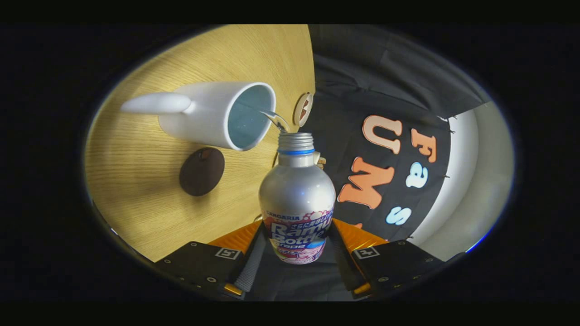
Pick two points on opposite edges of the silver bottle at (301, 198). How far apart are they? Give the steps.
Actual size ~ 6.3 cm
Edges: (259, 190), (334, 205)
Apparent size = sqrt((334 - 259)**2 + (205 - 190)**2) = 76 px
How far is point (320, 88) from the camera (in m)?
0.823
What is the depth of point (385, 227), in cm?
75.3
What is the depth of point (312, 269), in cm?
72.7
